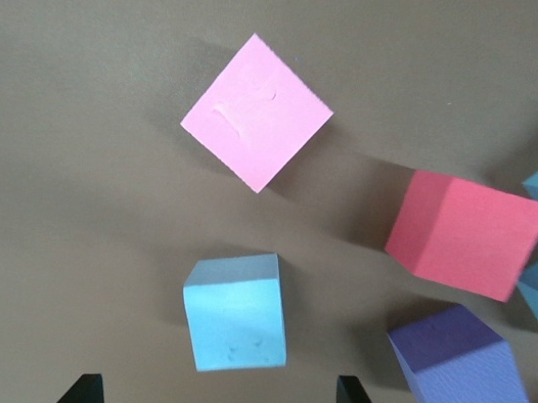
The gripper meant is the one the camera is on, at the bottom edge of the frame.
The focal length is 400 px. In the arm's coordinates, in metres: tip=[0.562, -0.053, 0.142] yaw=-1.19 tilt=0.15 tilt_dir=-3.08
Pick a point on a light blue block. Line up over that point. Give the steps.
Light blue block: at (233, 300)
Where the gripper would land: (234, 314)
Error right in the picture ≈ 0.000 m
Error up in the picture ≈ 0.010 m
Picture right, in the arm's axes = (cos(yaw), sin(yaw)) = (cos(-1.19), sin(-1.19)) = (0.372, -0.928)
Picture up, in the arm's axes = (-sin(yaw), cos(yaw)) = (0.928, 0.372)
Move = error right × picture right + error up × picture up = 0.000 × (0.372, -0.928) + 0.010 × (0.928, 0.372) = (0.009, 0.004) m
Target = tip + move = (0.562, -0.053) + (0.009, 0.004) = (0.571, -0.049) m
Length of the move = √(0.009² + 0.004²) = 0.010 m
Lined up before the move (within 0.02 m)? 0.010 < 0.02, so yes
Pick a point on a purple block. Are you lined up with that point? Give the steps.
Purple block: at (458, 365)
Where the gripper would land: (234, 314)
Error right in the picture ≈ 0.143 m
Error up in the picture ≈ -0.036 m
Picture right, in the arm's axes = (cos(yaw), sin(yaw)) = (cos(-1.19), sin(-1.19)) = (0.372, -0.928)
Picture up, in the arm's axes = (-sin(yaw), cos(yaw)) = (0.928, 0.372)
Move = error right × picture right + error up × picture up = 0.143 × (0.372, -0.928) + (-0.036) × (0.928, 0.372) = (0.020, -0.146) m
Target = tip + move = (0.562, -0.053) + (0.020, -0.146) = (0.582, -0.199) m
Length of the move = √(0.020² + (-0.146)²) = 0.147 m
Lined up (within 0.02 m)? 0.147 ≥ 0.02, so no
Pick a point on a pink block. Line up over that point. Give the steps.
Pink block: at (258, 115)
Where the gripper would land: (234, 314)
Error right in the picture ≈ 0.017 m
Error up in the picture ≈ 0.119 m
Picture right, in the arm's axes = (cos(yaw), sin(yaw)) = (cos(-1.19), sin(-1.19)) = (0.372, -0.928)
Picture up, in the arm's axes = (-sin(yaw), cos(yaw)) = (0.928, 0.372)
Move = error right × picture right + error up × picture up = 0.017 × (0.372, -0.928) + 0.119 × (0.928, 0.372) = (0.117, 0.028) m
Target = tip + move = (0.562, -0.053) + (0.117, 0.028) = (0.679, -0.025) m
Length of the move = √(0.117² + 0.028²) = 0.120 m
Lined up before the move (within 0.02 m)? 0.120 ≥ 0.02, so no
